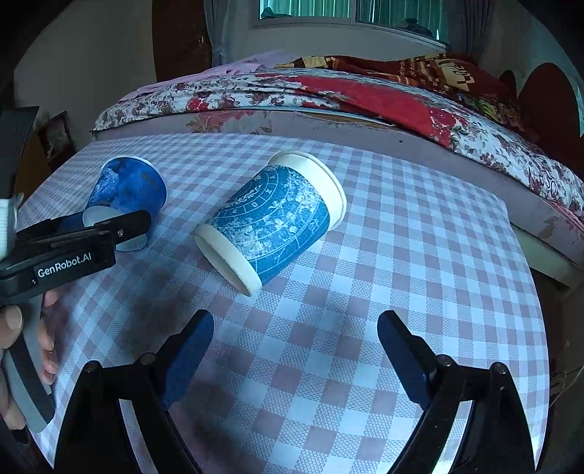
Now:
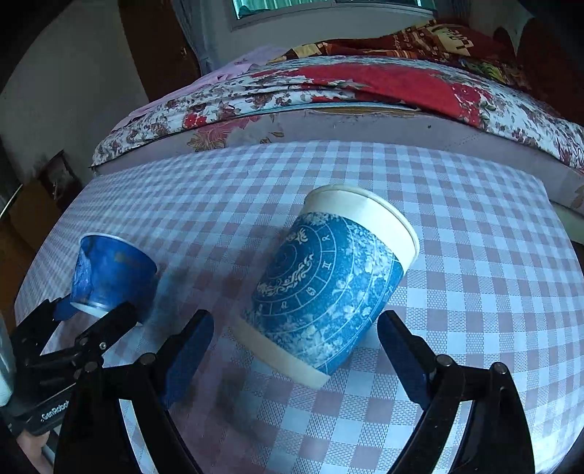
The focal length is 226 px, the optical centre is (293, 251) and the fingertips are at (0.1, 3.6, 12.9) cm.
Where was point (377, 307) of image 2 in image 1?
[302, 231]
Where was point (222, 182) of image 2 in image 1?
[211, 157]
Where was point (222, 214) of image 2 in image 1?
[205, 180]
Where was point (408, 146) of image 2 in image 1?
[376, 153]
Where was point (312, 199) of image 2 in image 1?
[273, 159]
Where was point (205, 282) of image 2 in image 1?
[179, 225]
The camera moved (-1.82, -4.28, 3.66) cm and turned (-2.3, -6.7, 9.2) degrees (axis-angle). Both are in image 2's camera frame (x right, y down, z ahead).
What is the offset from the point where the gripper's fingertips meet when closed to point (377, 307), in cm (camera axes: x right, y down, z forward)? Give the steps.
Same point in image 1: (302, 231)
Lens distortion: small
Corrected for the turn = (302, 231) rotated by (2.3, 6.7, -9.2) degrees = (325, 218)
Disparity in y = 218 - 307 = -89 px
Pixels from centre = 218 - 251 = -33 px
Depth = (focal length · move down - pixels from centre · move ahead) / disparity = (226 · (-4.28) - (-33) · 3.66) / (-89) = (-967.28 - (-120.78)) / (-89) = -846.5 / (-89) = 9.5 cm
Right of the camera ≈ 3.8 cm
Down from the camera ≈ 2.6 cm
Offset = (right, down, depth) - fingertips = (3.8, 2.6, 9.5) - (0.1, 3.6, 12.9) = (3.7, -1.0, -3.4) cm
Between the fingers? no
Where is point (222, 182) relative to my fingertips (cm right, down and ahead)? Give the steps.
Same point in image 1: (211, 157)
Lens distortion: too large to triangulate
Depth by eye ≈ 25.9 cm
Right of the camera ≈ -8.8 cm
Down from the camera ≈ -8.5 cm
Offset = (right, down, depth) - fingertips = (-8.8, -8.5, 25.9) - (0.1, 3.6, 12.9) = (-8.9, -12.1, 13.0) cm
Between the fingers? no
